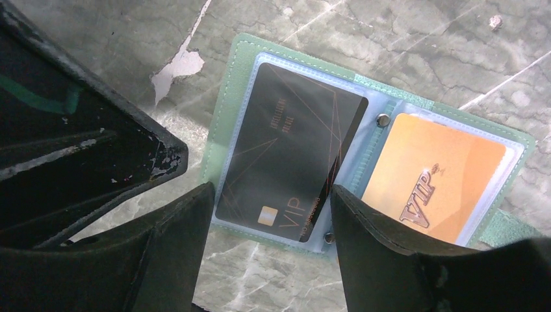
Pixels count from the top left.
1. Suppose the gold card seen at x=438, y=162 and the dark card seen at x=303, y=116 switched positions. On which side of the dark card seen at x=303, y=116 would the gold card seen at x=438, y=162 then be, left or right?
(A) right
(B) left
B
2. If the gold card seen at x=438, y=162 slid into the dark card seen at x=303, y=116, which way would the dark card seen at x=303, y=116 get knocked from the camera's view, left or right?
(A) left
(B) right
A
